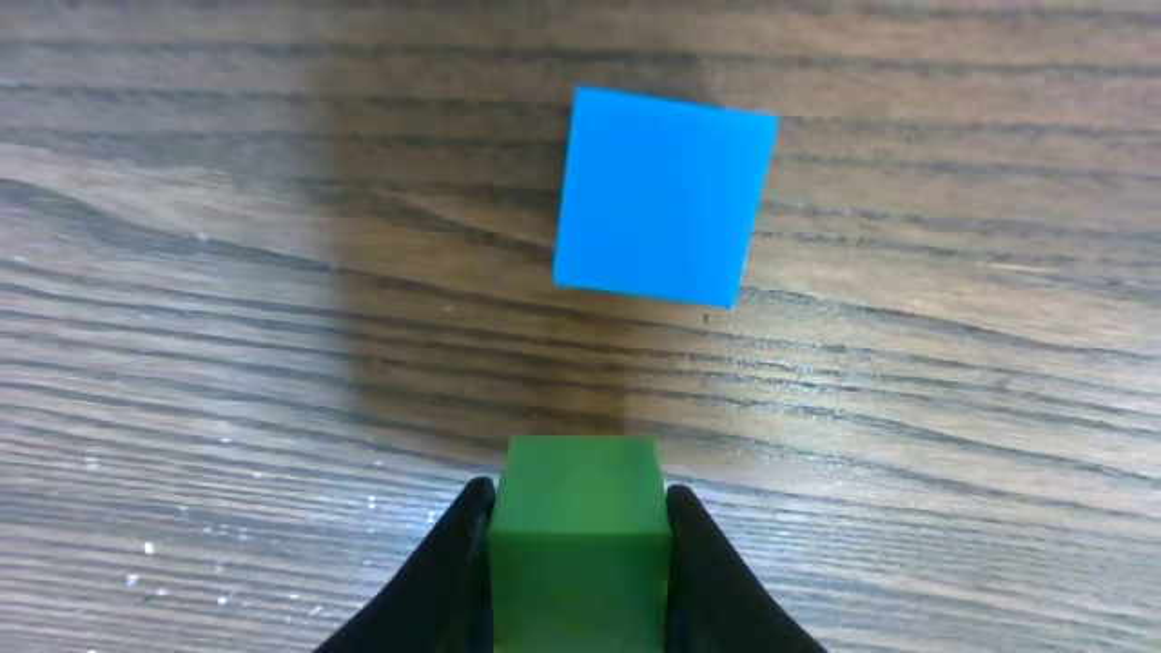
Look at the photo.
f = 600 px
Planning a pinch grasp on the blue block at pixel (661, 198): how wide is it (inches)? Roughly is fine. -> 1
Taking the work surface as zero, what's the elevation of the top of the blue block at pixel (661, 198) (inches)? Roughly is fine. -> 1
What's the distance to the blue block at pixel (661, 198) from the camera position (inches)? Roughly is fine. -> 3
